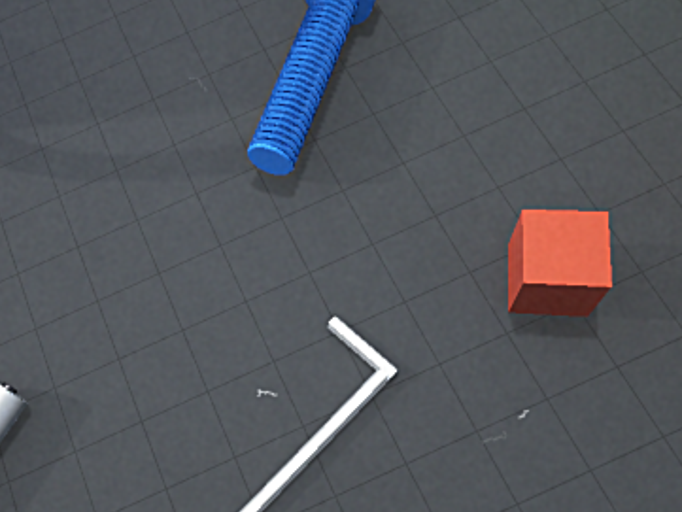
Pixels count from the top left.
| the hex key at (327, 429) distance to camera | 198 mm |
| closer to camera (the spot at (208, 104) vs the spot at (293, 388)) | the spot at (293, 388) |
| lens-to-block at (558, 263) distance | 198 mm |
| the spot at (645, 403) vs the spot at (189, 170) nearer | the spot at (645, 403) |
